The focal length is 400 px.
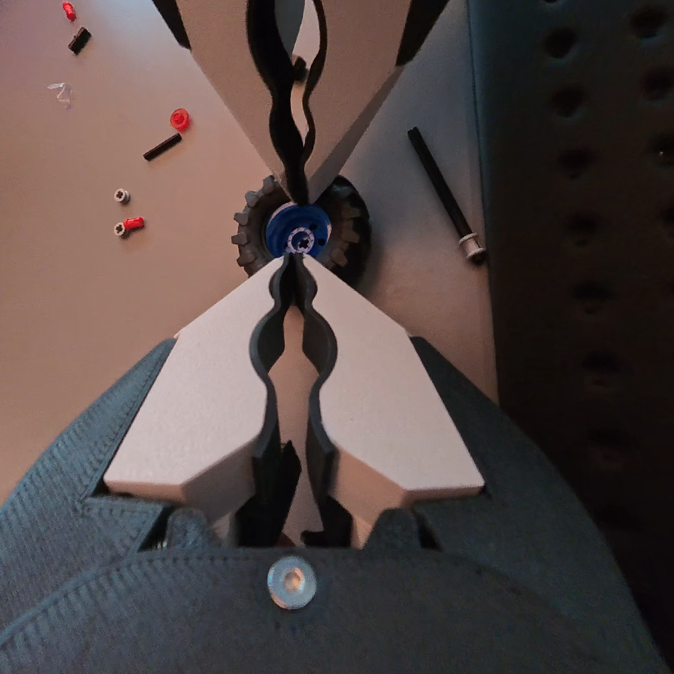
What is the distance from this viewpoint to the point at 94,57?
0.707 ft

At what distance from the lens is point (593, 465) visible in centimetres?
12.9

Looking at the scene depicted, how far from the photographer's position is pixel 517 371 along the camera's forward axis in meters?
0.141

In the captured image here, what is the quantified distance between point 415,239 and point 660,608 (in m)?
0.132

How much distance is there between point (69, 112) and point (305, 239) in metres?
0.190

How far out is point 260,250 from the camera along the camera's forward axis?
155 millimetres

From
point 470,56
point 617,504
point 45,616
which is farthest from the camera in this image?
point 470,56

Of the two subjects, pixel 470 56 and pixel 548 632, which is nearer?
pixel 548 632

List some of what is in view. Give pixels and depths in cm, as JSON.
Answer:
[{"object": "pale worktop", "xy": [3, 294], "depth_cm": 22.3}, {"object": "red pin", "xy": [133, 223], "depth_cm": 19.5}, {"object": "knobby black tyre", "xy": [345, 228], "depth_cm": 14.5}, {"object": "short black axle", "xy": [162, 147], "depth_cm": 19.6}, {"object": "blue wheel hub", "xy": [297, 234], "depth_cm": 16.0}, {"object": "long black axle", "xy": [439, 187], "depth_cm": 15.8}]

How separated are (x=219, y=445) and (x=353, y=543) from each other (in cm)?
11.5

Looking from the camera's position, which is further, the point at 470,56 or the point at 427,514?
the point at 470,56

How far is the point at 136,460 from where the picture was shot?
0.066 m

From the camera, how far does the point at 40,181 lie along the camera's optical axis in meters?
0.221

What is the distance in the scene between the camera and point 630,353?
0.128 m

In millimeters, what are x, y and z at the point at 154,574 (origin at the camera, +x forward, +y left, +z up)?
(50, 23, -29)

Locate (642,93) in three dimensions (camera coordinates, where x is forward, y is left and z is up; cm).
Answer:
(12.9, -9.4, 7.7)

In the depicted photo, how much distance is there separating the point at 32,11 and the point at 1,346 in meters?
0.230

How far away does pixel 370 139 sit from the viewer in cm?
17.1
